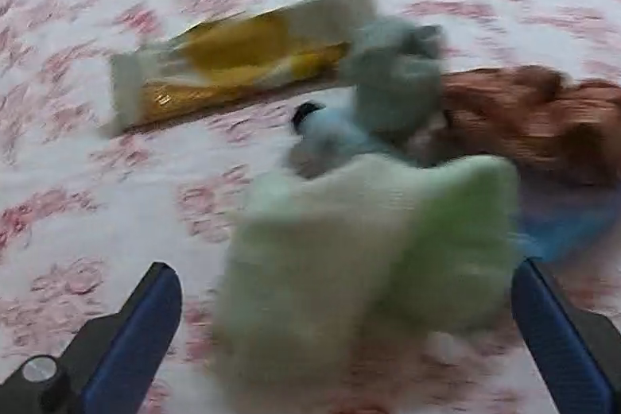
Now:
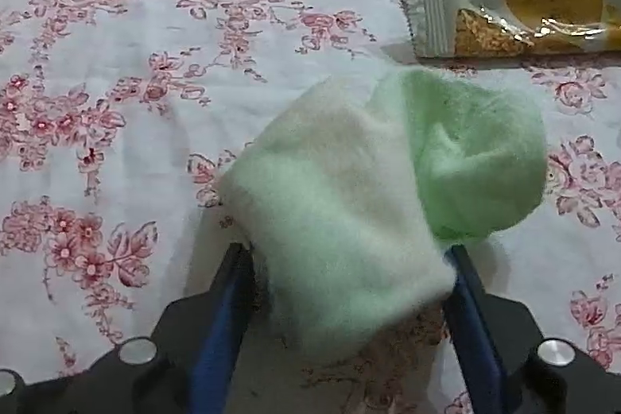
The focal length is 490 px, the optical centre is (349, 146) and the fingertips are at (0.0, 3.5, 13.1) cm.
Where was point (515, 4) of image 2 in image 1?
[204, 63]
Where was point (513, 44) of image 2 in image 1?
[193, 100]
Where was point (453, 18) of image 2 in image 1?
[140, 92]
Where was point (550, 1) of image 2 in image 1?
[231, 54]
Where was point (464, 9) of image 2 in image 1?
[150, 82]
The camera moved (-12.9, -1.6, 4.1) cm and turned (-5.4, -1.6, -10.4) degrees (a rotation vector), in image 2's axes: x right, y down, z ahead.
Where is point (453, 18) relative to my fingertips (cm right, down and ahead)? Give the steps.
Same point in image 1: (140, 92)
Lens distortion: too large to triangulate
Depth ≈ 18.2 cm
Right of the camera ≈ 4.0 cm
Down from the camera ≈ -4.9 cm
From the fingertips = (right, down, depth) - fingertips = (4.0, -4.9, 18.2) - (0.0, 3.5, 13.1) = (4.0, -8.4, 5.1) cm
Is that point where the fingertips would close? no
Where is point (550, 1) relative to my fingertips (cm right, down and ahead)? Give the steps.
Same point in image 1: (231, 54)
Lens distortion: too large to triangulate
Depth ≈ 19.5 cm
Right of the camera ≈ 8.8 cm
Down from the camera ≈ -6.3 cm
From the fingertips = (right, down, depth) - fingertips = (8.8, -6.3, 19.5) - (0.0, 3.5, 13.1) = (8.8, -9.8, 6.4) cm
Is that point where the fingertips would close? no
